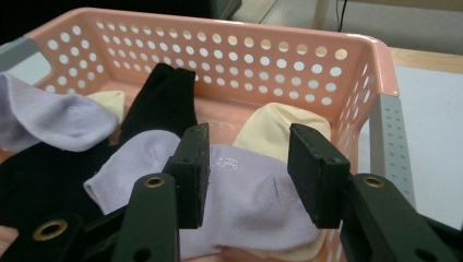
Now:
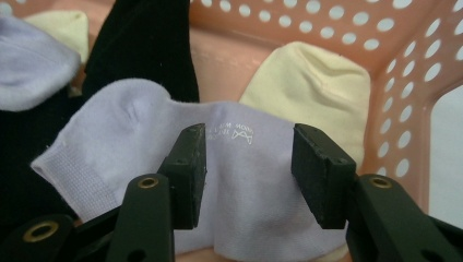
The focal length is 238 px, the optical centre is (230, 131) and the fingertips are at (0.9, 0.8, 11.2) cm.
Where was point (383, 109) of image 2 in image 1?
[338, 144]
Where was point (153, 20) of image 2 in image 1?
[170, 92]
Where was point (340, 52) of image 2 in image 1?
[305, 108]
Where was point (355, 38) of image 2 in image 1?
[314, 97]
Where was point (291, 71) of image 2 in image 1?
[268, 122]
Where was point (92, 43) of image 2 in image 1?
[126, 110]
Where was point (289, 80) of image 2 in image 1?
[268, 128]
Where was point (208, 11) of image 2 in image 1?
[209, 86]
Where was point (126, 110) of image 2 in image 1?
[148, 151]
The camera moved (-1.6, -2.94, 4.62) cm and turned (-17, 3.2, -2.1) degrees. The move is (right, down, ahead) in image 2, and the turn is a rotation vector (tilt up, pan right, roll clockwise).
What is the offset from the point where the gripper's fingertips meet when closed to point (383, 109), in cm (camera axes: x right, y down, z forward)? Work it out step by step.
In image 1: (338, 144)
Lens distortion: small
Without the rotation = (338, 144) rotated by (17, -3.2, 2.1) degrees = (326, 77)
Parallax in x = 326 − 383 = -57 px
Pixels from centre = 326 − 230 = 96 px
Depth = (focal length × move right − pixels from centre × move ahead) ÷ parallax = (238 × (-1.6) − 96 × 4.62) ÷ (-57) = (-380.8 − 443.52) ÷ (-57) = -824.32 ÷ (-57) = 14.5 cm
Right of the camera = (x − centre x) × depth ÷ focal length = (383 − 230) × 14.5 ÷ 238 = 9.3 cm
Down from the camera = (y − centre y) × depth ÷ focal length = (109 − 131) × 14.5 ÷ 238 = -1.3 cm
Offset = (right, down, depth) − fingertips = (9.3, -1.3, 14.5) − (0.9, 0.8, 11.2) = (8.4, -2.1, 3.3) cm
Would closing now pinch that exact spot? no
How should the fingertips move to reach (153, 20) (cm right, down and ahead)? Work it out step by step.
In image 1: (170, 92)
Lens distortion: small
Without the rotation = (170, 92) rotated by (17, -3.2, 2.1) degrees = (152, 9)
Parallax in y = 9 − 20 = -11 px
Pixels from centre = 9 − 131 = -122 px
Depth = (focal length × move down − pixels from centre × move ahead) ÷ parallax = (238 × (-2.94) − (-122) × 4.62) ÷ (-11) = (-699.72 − (-563.64)) ÷ (-11) = -136.08 ÷ (-11) = 12.4 cm
Right of the camera = (x − centre x) × depth ÷ focal length = (153 − 230) × 12.4 ÷ 238 = -4.0 cm
Down from the camera = (y − centre y) × depth ÷ focal length = (20 − 131) × 12.4 ÷ 238 = -5.8 cm
Offset = (right, down, depth) − fingertips = (-4.0, -5.8, 12.4) − (0.9, 0.8, 11.2) = (-4.9, -6.6, 1.2) cm
Would closing now pinch that exact spot? no
